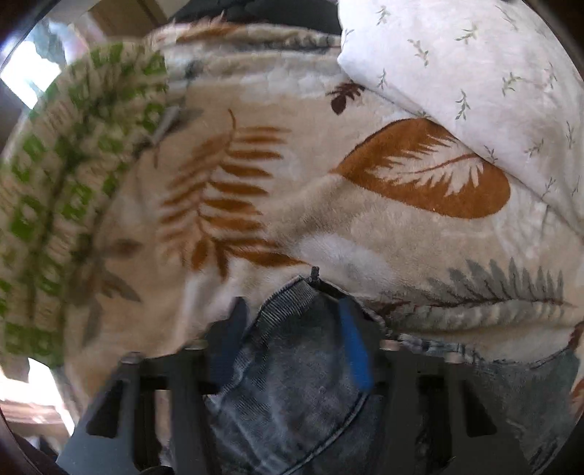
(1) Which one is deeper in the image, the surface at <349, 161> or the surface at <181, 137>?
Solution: The surface at <181, 137>.
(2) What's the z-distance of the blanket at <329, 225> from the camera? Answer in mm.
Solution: 142 mm.
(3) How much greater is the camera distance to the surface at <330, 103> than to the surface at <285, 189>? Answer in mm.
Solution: 29 mm.
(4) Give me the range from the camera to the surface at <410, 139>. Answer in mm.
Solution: 155 mm.
